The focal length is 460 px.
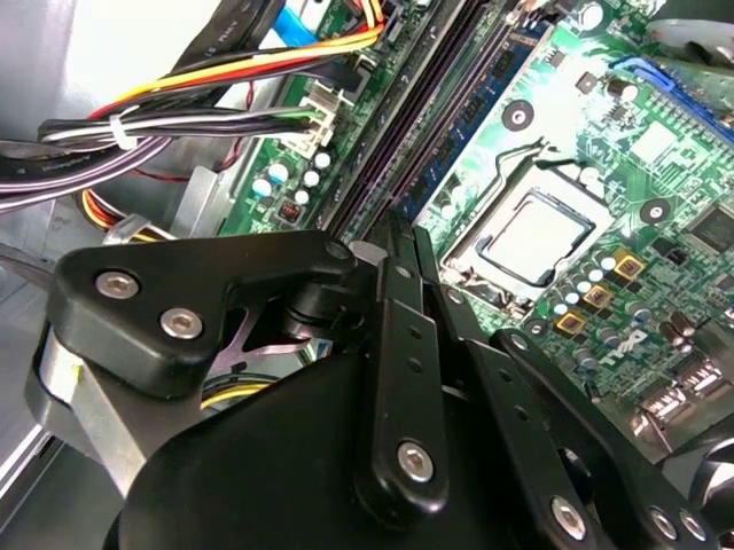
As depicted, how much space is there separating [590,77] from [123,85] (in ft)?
0.609

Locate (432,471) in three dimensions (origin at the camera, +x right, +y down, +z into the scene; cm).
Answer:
(1.0, 2.9, 6.5)

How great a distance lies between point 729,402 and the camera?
219 mm

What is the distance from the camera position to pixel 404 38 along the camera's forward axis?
0.521 feet

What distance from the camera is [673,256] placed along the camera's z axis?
192 mm

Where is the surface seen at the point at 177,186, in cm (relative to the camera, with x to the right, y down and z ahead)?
(-8.6, -3.9, 20.7)

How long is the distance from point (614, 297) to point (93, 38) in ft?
0.832

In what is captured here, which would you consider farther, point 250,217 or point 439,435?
point 250,217

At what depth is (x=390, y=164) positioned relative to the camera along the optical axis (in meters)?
0.181

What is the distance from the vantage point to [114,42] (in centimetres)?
18.2

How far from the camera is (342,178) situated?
0.177m

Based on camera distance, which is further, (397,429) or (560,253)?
(560,253)

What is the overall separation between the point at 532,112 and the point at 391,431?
147 mm

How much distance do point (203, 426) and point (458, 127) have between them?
14.7 centimetres

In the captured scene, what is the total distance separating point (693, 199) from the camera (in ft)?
0.615

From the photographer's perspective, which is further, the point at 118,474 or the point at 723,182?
the point at 723,182

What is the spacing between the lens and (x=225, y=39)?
0.117m

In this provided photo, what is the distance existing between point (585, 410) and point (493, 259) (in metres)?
0.103

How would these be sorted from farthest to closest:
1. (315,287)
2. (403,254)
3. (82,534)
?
(82,534)
(403,254)
(315,287)

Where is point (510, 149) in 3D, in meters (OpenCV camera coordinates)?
(0.058, -0.048, 0.179)

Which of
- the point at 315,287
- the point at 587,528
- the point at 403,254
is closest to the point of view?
the point at 587,528

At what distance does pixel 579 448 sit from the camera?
10.0cm

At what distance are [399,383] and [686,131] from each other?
0.168 meters
